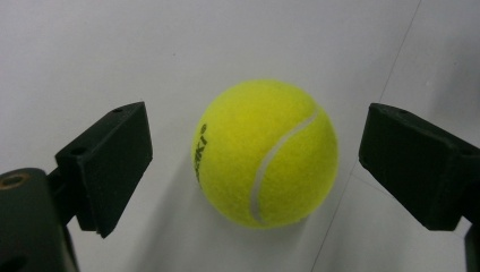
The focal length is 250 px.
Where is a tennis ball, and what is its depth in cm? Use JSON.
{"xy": [265, 155], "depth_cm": 8.4}
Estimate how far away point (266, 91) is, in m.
0.095
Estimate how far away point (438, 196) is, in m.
0.066
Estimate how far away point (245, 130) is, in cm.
8.6
